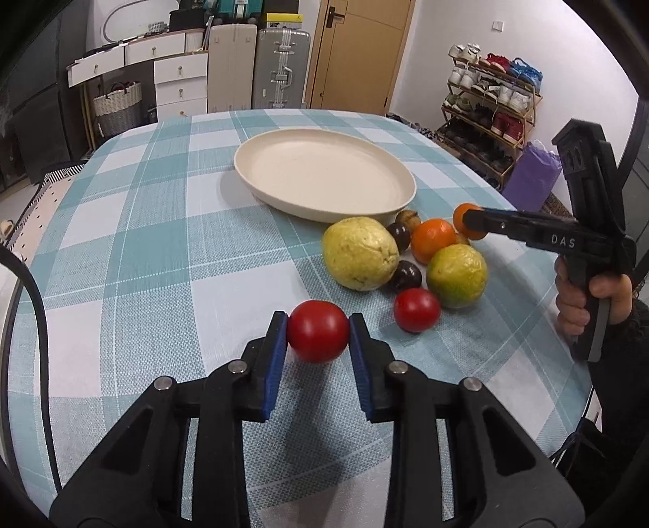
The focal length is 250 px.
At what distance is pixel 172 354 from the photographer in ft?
0.454

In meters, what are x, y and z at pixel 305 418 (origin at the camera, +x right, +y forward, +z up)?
(-0.008, 0.128, -0.099)

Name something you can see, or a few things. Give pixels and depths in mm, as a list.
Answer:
- red tomato (319, 331): 112 mm
- orange (433, 240): 212 mm
- checked table (134, 228): 208 mm
- small brown fruit (408, 218): 242 mm
- big yellow guava (360, 253): 166 mm
- green-yellow guava (456, 275): 182 mm

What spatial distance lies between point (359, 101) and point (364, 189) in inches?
100.56

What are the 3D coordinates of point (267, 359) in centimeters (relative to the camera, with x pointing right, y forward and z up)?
(-1.8, 8.4, -3.8)

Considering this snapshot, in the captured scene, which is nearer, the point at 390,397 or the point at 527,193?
the point at 390,397

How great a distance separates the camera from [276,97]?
155.1 centimetres

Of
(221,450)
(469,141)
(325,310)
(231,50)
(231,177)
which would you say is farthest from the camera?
(469,141)

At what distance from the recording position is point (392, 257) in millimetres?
174

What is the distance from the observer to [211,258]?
0.201m

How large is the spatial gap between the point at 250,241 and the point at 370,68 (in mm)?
2684

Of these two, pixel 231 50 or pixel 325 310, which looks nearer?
pixel 325 310

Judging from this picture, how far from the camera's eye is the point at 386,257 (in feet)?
0.555

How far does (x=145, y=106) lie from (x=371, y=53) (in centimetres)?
214.8

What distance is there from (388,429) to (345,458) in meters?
0.034

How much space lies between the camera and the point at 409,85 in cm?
212.3

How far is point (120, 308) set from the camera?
149 mm

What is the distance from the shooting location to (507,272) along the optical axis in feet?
0.831
